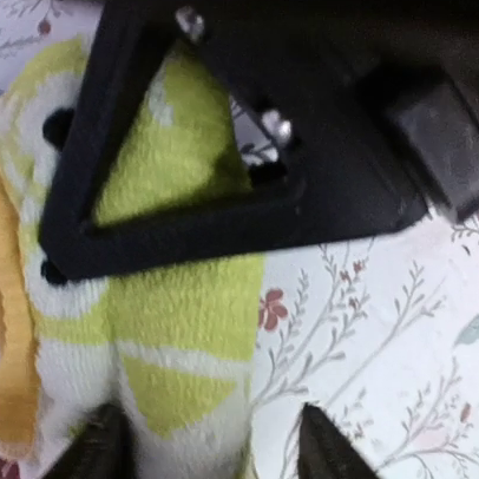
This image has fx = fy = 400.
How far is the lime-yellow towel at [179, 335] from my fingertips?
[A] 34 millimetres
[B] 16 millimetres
A
